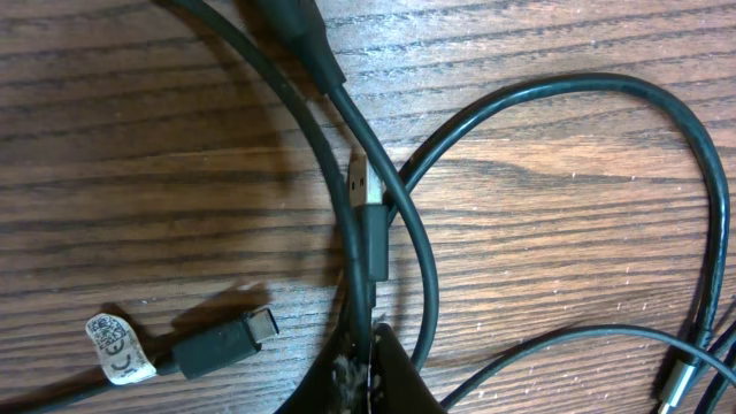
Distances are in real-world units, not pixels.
1. Measure the straight-line distance from the spot at (151, 205) to the spot at (171, 85).
3 centimetres
2. camera to the spot at (110, 262) distance pls
9 centimetres
3. Distance of the spot at (171, 85) from camera < 5 centimetres?
no
4. Pick the farther one: the spot at (151, 205) or the spot at (618, 220).
the spot at (618, 220)
5. is the spot at (127, 209) closer than 19 centimetres to the camera
yes
6. The spot at (127, 209) from the spot at (246, 183), distance?
3 centimetres
7. Camera distance of the spot at (660, 112)?
12 centimetres
